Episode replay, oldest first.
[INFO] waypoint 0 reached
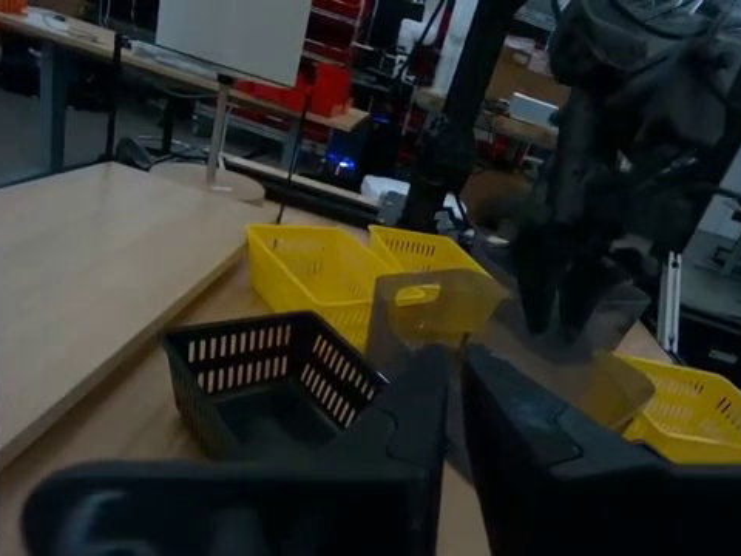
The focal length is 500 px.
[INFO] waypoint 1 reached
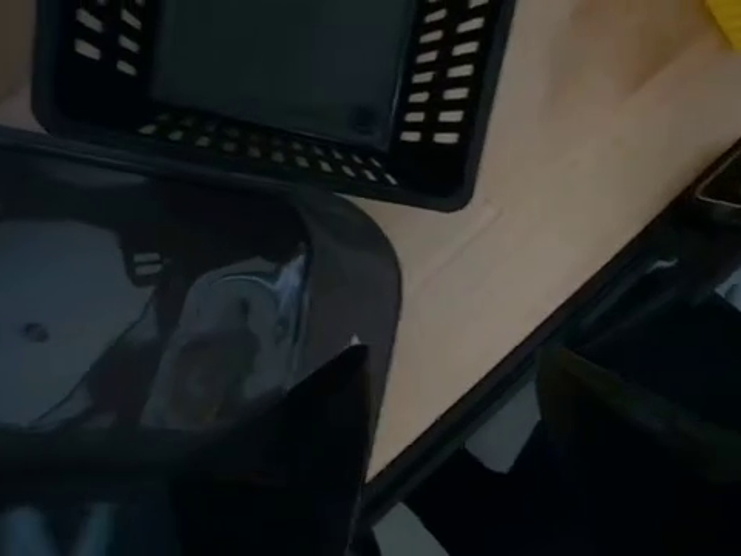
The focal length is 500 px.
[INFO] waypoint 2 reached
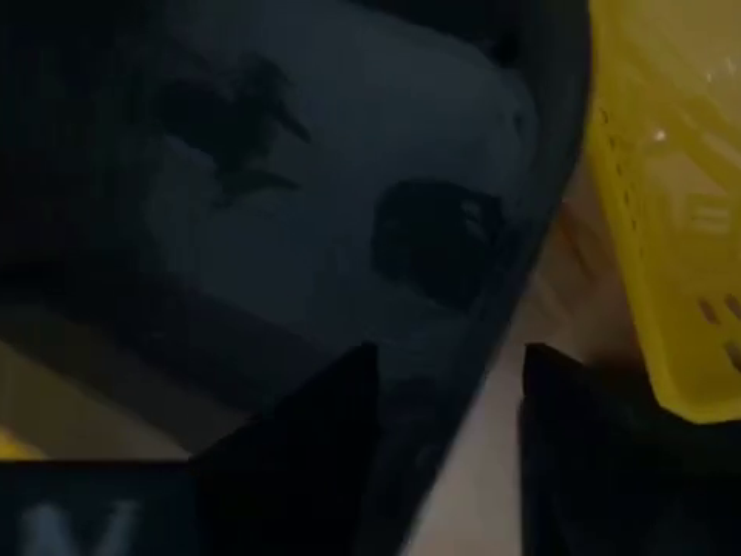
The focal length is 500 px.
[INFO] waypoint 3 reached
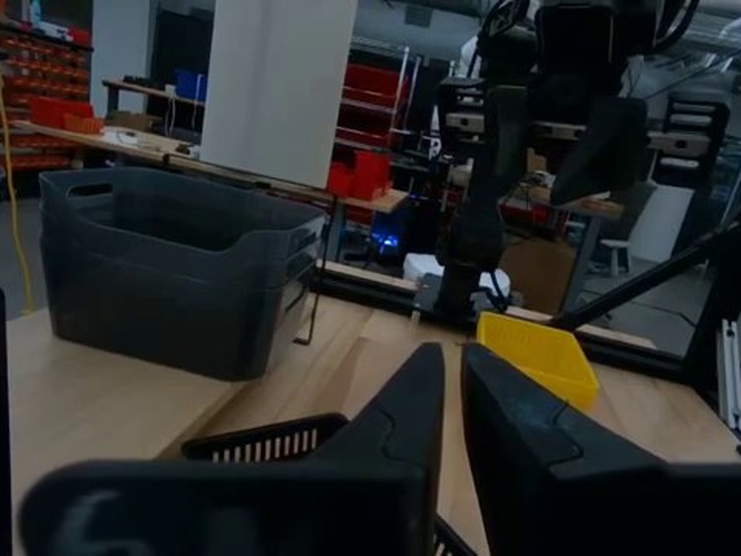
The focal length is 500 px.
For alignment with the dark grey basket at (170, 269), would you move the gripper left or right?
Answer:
Measured against the claw, the dark grey basket at (170, 269) lies left.
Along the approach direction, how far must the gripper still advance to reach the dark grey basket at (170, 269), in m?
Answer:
Moving straight along its axis, the tool tip reaches the level of the dark grey basket at (170, 269) after 0.255 meters.
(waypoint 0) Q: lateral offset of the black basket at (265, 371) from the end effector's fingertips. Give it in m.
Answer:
The lateral offset of the black basket at (265, 371) from the gripper fingertips is 0.124 meters to the left.
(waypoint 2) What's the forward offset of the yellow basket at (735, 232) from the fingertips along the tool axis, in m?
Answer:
For the fingertips to be even with the yellow basket at (735, 232), the arm must advance 0.074 meters.
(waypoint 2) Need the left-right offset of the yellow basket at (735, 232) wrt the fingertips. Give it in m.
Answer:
The left-right offset of the yellow basket at (735, 232) with respect to the end effector is 0.103 meters to the right.
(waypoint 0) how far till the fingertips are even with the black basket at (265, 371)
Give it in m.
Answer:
Measured along the approach axis, the fingertips are short of the black basket at (265, 371) by 0.233 meters.
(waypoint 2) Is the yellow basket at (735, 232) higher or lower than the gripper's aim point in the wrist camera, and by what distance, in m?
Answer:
To line the gripper up with the yellow basket at (735, 232) in its own frame, it must move 0.012 meters up.
